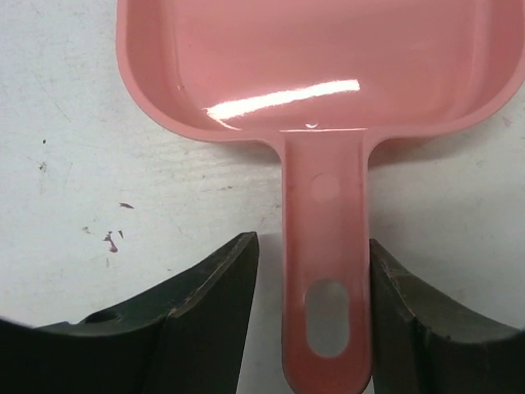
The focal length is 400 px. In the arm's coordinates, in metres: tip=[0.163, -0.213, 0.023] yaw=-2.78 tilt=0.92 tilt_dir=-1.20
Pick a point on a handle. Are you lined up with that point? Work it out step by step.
Handle: at (324, 163)
Where the gripper would land if lowered straight down: (307, 244)
Offset right in the image ≈ 0.006 m
Offset up in the image ≈ 0.028 m
Image right, in the arm's axes = (cos(yaw), sin(yaw)) = (cos(-2.78), sin(-2.78)) = (-0.935, -0.354)
Image up, in the arm's axes = (-sin(yaw), cos(yaw)) = (0.354, -0.935)
Move = offset right × image right + offset up × image up = 0.006 × (-0.935, -0.354) + 0.028 × (0.354, -0.935) = (0.004, -0.028) m
Goal = tip + move = (0.163, -0.213) + (0.004, -0.028) = (0.167, -0.241) m
Distance to move = √(0.004² + (-0.028)²) = 0.028 m
Lined up (within 0.02 m)? 0.028 ≥ 0.02, so no
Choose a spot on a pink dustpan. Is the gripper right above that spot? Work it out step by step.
Pink dustpan: at (319, 52)
Where the gripper would land if lowered straight down: (307, 244)
Offset right in the image ≈ 0.004 m
Offset up in the image ≈ 0.075 m
Image right, in the arm's axes = (cos(yaw), sin(yaw)) = (cos(-2.78), sin(-2.78)) = (-0.935, -0.354)
Image up, in the arm's axes = (-sin(yaw), cos(yaw)) = (0.354, -0.935)
Move = offset right × image right + offset up × image up = 0.004 × (-0.935, -0.354) + 0.075 × (0.354, -0.935) = (0.023, -0.072) m
Goal = tip + move = (0.163, -0.213) + (0.023, -0.072) = (0.186, -0.285) m
Distance to move = √(0.023² + (-0.072)²) = 0.076 m
Lined up (within 0.02 m)? 0.076 ≥ 0.02, so no
